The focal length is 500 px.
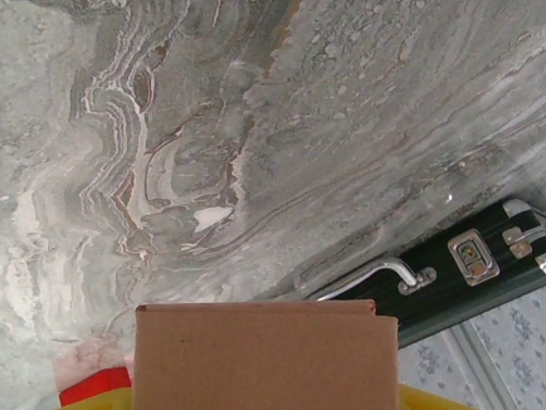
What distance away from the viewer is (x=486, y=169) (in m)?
0.31

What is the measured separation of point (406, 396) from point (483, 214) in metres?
0.36

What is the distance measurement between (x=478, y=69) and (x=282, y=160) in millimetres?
81

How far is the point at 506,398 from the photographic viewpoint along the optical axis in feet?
2.71

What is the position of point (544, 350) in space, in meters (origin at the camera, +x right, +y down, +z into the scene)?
(0.390, 0.210, 0.718)

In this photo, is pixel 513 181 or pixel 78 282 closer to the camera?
pixel 78 282

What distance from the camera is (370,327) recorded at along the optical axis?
7.2cm

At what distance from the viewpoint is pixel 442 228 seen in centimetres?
40.9

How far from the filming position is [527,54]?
19.8cm

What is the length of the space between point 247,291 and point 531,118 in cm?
20.6

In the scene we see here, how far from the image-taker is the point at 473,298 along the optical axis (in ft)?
1.31

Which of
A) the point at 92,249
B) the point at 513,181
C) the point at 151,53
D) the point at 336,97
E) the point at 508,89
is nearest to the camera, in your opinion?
the point at 151,53

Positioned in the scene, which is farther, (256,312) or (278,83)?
(278,83)

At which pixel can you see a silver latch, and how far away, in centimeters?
(474,255), 39.4 centimeters

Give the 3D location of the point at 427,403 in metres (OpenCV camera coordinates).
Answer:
(0.024, 0.031, 0.077)

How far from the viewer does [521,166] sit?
337 millimetres

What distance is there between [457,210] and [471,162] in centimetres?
9.5

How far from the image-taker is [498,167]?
0.32 meters
